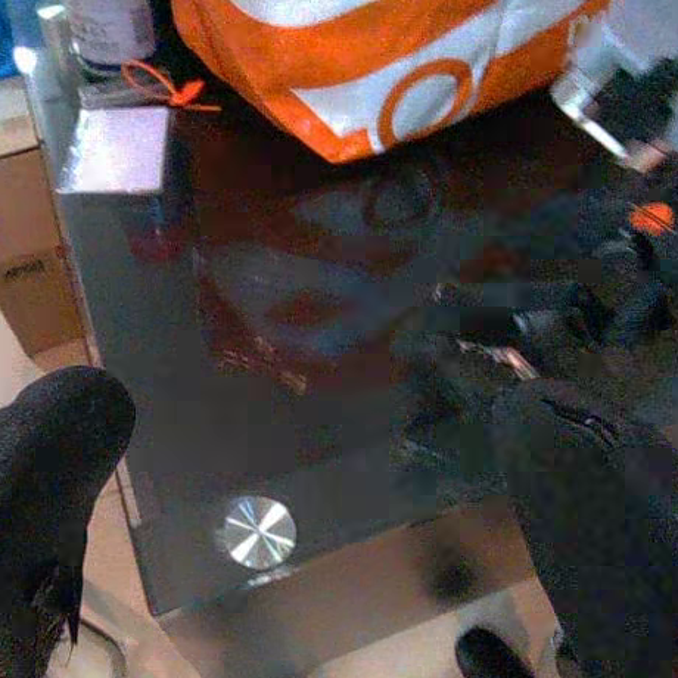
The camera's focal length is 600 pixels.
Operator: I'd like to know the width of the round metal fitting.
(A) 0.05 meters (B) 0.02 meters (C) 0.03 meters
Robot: C
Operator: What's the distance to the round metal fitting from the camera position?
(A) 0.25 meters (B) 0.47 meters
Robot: A
